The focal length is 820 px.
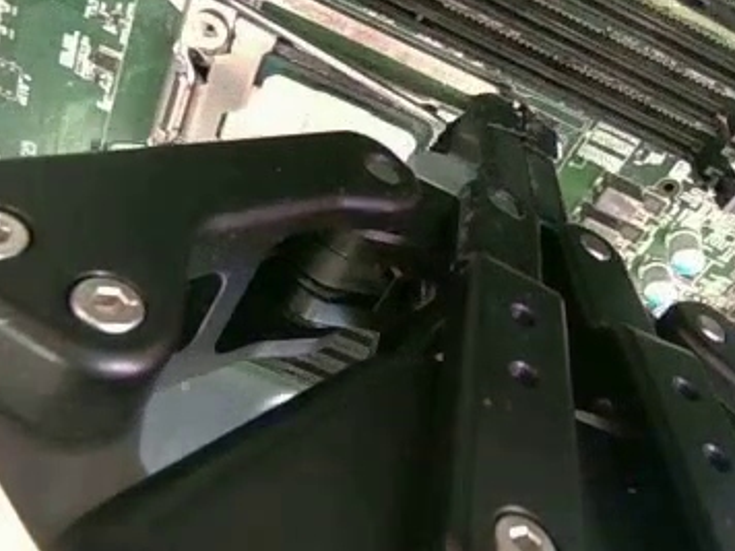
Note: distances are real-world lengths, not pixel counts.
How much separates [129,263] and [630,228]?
153 millimetres

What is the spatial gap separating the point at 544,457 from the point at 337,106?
13.0 cm

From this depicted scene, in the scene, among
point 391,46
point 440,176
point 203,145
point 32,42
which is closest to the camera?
point 203,145

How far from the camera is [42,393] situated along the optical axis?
0.069m

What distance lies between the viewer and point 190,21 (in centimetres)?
18.3

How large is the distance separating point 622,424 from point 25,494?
5.9cm

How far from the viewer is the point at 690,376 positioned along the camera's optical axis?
0.092 metres

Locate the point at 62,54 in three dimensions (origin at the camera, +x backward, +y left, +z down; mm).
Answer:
(-203, 74, -54)

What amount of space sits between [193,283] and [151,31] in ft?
0.392

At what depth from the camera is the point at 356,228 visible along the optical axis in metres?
0.104

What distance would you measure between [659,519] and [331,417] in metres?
0.033

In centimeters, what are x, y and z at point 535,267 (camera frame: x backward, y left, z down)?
(-10.6, -2.2, -0.1)

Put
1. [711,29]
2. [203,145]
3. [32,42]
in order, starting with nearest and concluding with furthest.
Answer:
[203,145] < [711,29] < [32,42]

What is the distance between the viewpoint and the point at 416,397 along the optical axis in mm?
83

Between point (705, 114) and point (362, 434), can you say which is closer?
point (362, 434)

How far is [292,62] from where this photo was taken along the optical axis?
18.5 cm

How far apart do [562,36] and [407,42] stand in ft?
0.113

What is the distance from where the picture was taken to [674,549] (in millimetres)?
75

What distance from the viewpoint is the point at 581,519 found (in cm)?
6.9

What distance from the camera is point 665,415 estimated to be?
3.31 inches

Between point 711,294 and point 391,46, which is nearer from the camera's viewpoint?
point 391,46

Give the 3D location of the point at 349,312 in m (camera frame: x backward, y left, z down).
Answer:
(-0.110, 0.002, 0.005)

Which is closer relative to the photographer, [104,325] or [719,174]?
[104,325]
